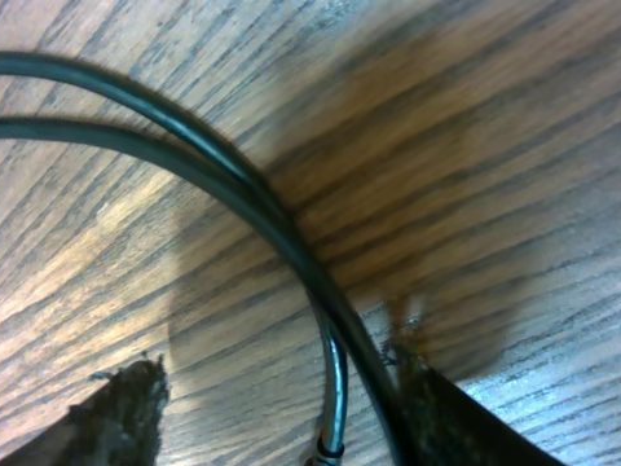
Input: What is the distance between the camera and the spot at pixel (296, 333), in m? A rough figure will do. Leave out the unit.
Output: 0.10
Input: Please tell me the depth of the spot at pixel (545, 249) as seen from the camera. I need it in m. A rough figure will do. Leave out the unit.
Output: 0.08
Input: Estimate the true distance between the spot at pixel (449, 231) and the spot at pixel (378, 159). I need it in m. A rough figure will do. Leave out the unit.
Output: 0.02
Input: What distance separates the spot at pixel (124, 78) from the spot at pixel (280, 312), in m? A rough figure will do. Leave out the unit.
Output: 0.06
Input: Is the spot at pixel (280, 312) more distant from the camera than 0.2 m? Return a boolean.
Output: False
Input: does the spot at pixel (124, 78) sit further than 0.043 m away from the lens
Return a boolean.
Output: True
